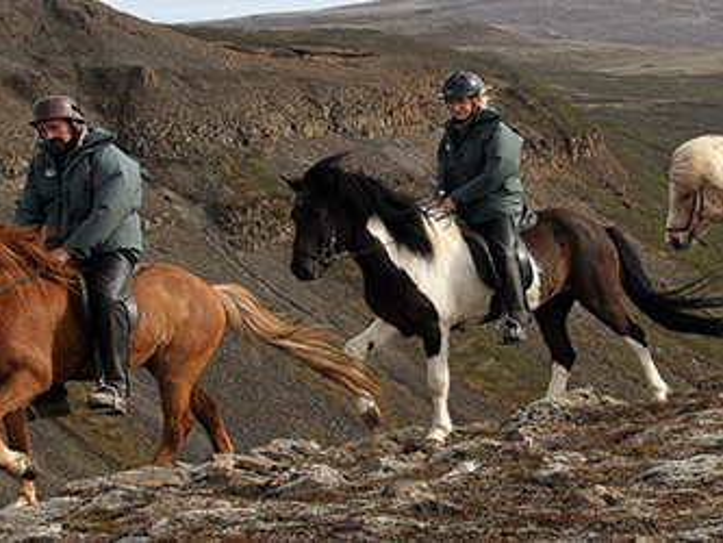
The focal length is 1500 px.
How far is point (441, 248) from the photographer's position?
15.6 m

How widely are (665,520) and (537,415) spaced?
6232 mm

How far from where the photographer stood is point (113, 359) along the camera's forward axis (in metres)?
12.9

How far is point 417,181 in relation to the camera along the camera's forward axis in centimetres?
6645

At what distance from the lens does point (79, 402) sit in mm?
37996

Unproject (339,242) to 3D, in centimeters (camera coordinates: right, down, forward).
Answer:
(-22, -29, 1491)

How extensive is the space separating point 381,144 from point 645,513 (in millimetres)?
61030

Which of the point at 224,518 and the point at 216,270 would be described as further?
the point at 216,270

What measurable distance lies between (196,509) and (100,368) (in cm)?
278

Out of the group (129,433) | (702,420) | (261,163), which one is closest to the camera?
(702,420)

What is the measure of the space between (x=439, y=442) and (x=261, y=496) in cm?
324

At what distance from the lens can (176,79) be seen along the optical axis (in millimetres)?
62249

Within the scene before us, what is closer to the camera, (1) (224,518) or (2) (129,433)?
(1) (224,518)

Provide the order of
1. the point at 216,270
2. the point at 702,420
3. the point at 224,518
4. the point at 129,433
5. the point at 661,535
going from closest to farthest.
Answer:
the point at 661,535 → the point at 224,518 → the point at 702,420 → the point at 129,433 → the point at 216,270

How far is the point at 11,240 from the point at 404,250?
4277 mm

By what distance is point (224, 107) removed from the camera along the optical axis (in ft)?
205

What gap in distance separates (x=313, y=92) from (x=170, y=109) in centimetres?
998

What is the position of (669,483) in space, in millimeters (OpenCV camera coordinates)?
(2161, 1484, 10414)

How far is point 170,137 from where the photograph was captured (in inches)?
2340

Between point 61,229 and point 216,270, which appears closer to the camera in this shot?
point 61,229

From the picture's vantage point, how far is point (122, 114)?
59.2 meters

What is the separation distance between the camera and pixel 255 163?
201ft

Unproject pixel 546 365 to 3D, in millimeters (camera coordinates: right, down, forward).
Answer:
(6767, 3463, 54637)
